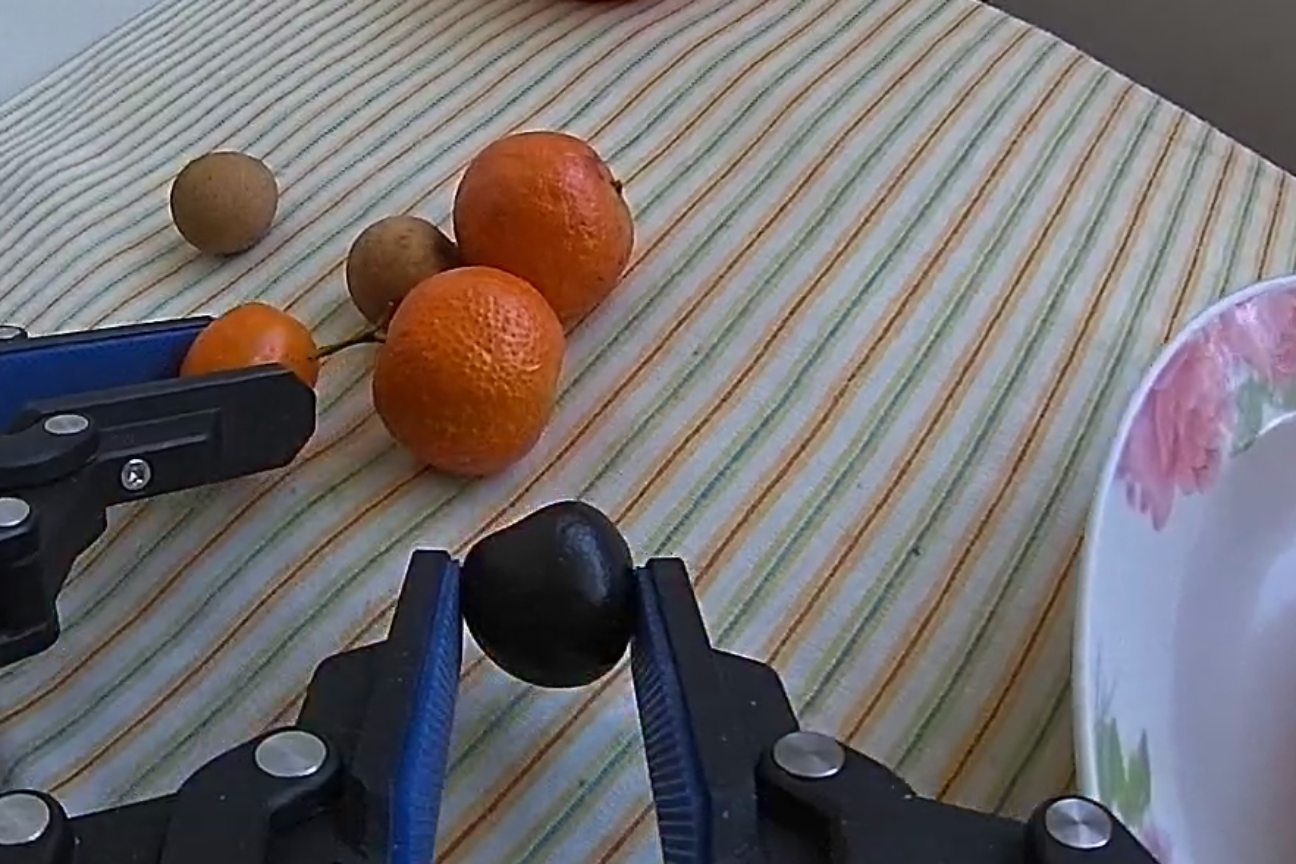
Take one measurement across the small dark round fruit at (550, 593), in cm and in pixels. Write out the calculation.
True size: about 2.3 cm
Opposite edges: (515, 522), (594, 681)
Size in pixels = sqrt((594 - 515)^2 + (681 - 522)^2) = 178 px
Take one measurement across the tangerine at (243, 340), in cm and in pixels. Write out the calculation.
True size: about 2.3 cm
Opposite edges: (198, 336), (318, 349)
Size in pixels = sqrt((318 - 198)^2 + (349 - 336)^2) = 121 px
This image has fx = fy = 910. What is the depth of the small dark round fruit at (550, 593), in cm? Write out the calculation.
Depth = focal length * true size / size in pixels = 910 * 2.3 / 178 = 11.8 cm
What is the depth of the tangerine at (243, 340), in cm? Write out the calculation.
Depth = focal length * true size / size in pixels = 910 * 2.3 / 121 = 17.3 cm
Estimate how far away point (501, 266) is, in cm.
17.2
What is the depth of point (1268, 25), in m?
0.297
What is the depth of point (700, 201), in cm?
20.7
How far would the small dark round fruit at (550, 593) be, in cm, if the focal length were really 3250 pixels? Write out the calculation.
Depth = focal length * true size / size in pixels = 3250 * 2.3 / 178 = 42.0 cm
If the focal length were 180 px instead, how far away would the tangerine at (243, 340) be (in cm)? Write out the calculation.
Depth = focal length * true size / size in pixels = 180 * 2.3 / 121 = 3.4 cm
